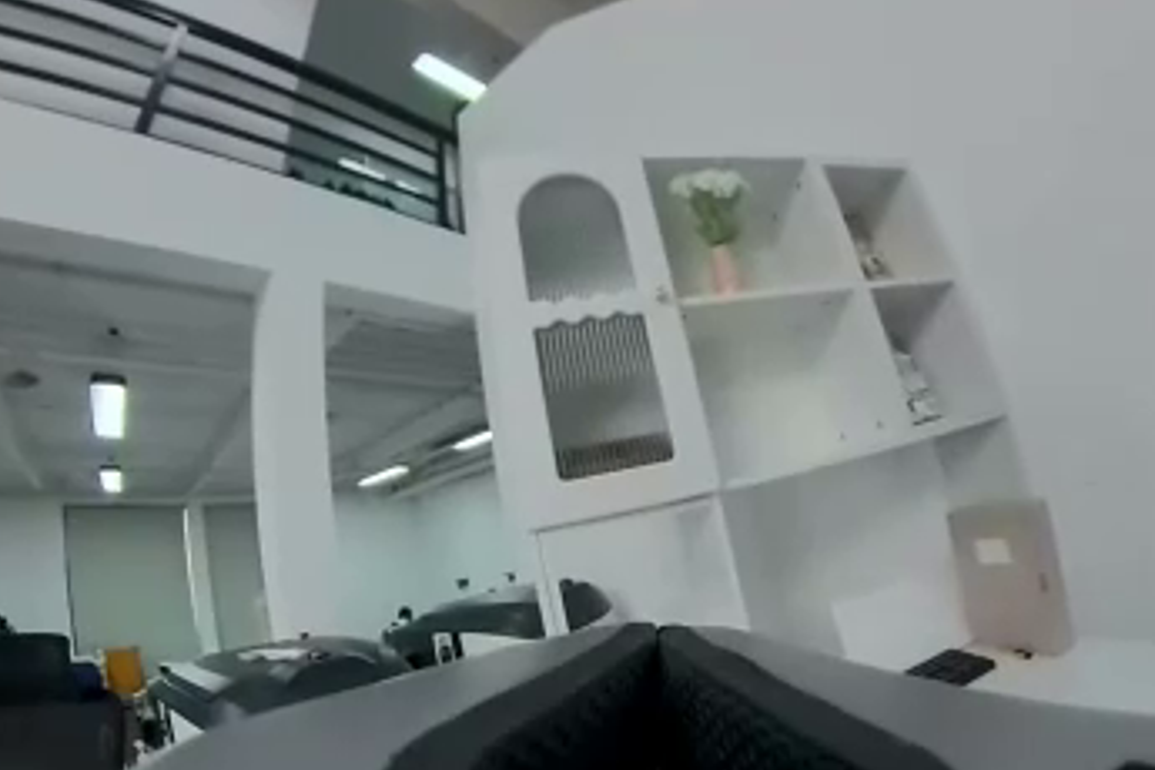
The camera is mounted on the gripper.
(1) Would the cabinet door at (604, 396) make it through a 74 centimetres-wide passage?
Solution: yes
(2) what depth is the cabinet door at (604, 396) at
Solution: 0.775 metres
